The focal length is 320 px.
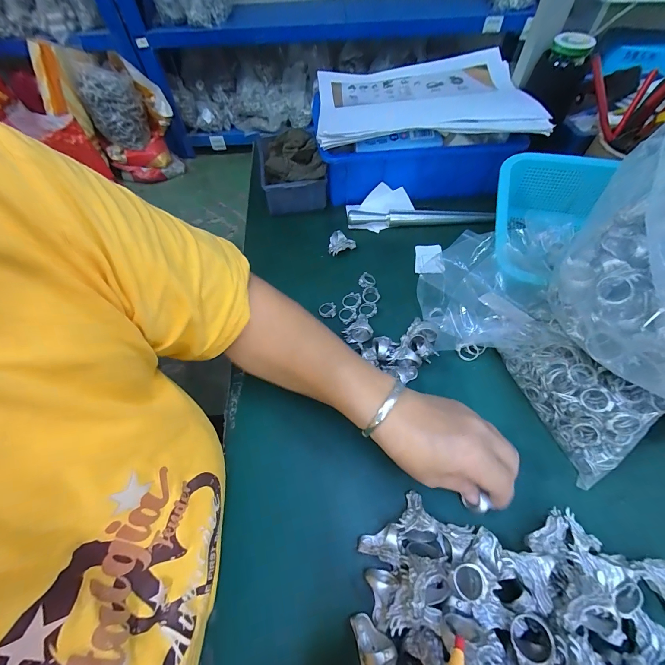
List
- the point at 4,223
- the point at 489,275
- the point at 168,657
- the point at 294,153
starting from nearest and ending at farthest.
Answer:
the point at 4,223, the point at 168,657, the point at 489,275, the point at 294,153

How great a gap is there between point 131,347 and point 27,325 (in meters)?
0.053

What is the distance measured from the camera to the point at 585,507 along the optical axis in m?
0.283

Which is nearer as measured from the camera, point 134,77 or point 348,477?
point 348,477

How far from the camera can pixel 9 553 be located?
127 millimetres

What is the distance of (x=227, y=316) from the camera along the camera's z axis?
25.1 cm

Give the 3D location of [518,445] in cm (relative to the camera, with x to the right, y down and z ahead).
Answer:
(18.7, 11.3, 31.8)

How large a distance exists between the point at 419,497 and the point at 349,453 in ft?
0.237

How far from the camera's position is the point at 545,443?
319mm

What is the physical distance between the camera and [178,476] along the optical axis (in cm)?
20.2

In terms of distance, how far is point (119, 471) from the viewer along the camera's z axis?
16.5 cm

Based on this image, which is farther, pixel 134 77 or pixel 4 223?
pixel 134 77

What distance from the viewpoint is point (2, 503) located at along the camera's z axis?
0.125 m

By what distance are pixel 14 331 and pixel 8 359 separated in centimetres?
1.1

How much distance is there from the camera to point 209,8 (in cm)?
177.5

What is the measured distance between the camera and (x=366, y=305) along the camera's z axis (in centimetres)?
40.2

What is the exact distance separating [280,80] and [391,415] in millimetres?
2234

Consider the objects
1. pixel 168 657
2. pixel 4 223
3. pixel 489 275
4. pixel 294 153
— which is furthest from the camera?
pixel 294 153

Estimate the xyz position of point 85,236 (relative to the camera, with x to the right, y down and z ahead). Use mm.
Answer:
(-116, -45, 149)

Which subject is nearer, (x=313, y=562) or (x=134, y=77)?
(x=313, y=562)

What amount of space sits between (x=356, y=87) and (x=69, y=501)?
2.013ft

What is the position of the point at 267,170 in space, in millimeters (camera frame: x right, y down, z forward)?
(-101, -250, 492)

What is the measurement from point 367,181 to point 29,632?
0.529m
